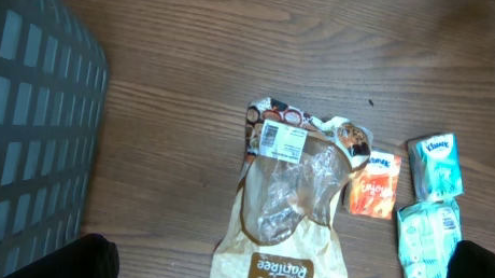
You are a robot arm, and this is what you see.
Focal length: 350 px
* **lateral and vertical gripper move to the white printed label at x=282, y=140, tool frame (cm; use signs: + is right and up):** 0.2, -10.2
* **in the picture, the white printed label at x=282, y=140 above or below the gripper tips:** above
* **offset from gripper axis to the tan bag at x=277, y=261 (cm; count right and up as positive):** -0.3, -21.7
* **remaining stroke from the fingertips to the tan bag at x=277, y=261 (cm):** 20.5
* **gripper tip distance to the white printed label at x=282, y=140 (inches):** 11.1
